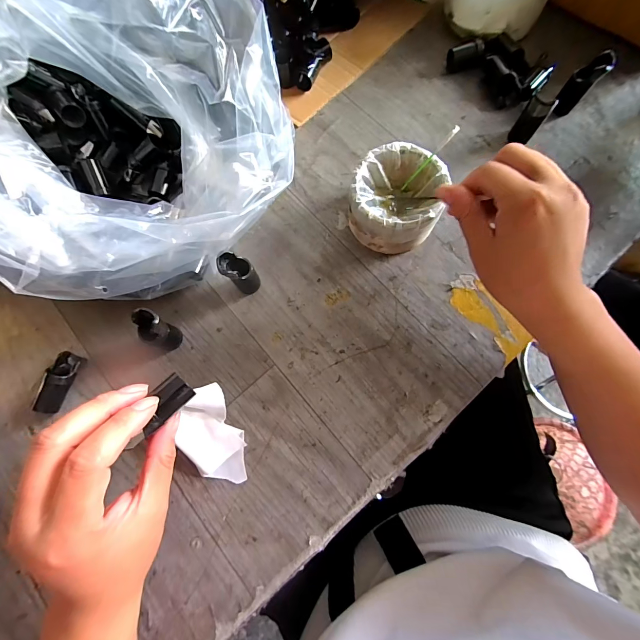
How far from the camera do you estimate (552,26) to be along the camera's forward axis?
0.369 m

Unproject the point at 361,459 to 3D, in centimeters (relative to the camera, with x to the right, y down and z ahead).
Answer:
(3.5, 11.7, 26.9)

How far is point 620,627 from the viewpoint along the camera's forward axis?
0.190 meters

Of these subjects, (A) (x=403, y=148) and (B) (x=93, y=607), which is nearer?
(B) (x=93, y=607)

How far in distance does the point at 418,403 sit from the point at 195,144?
0.939ft

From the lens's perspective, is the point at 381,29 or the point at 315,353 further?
the point at 381,29

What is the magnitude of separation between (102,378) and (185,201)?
0.177 metres

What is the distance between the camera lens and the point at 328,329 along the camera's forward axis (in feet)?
0.976

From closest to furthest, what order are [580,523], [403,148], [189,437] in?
[189,437] < [403,148] < [580,523]

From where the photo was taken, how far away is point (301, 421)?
0.278 metres

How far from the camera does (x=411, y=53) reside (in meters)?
0.372

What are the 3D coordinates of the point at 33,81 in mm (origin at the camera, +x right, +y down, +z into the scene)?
(-267, -222, 299)

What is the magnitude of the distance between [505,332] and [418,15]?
38.9 cm

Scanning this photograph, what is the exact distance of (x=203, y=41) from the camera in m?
0.233

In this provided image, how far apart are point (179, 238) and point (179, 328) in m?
0.107

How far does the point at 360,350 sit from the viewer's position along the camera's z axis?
0.956 feet

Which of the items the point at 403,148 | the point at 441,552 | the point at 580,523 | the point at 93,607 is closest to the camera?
the point at 93,607

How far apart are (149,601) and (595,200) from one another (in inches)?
20.97

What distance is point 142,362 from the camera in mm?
295

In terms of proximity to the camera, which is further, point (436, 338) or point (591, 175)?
point (591, 175)

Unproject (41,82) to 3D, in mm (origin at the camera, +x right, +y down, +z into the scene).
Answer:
(-262, -223, 301)

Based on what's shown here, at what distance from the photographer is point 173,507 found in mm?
263

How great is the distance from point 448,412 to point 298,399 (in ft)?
0.426
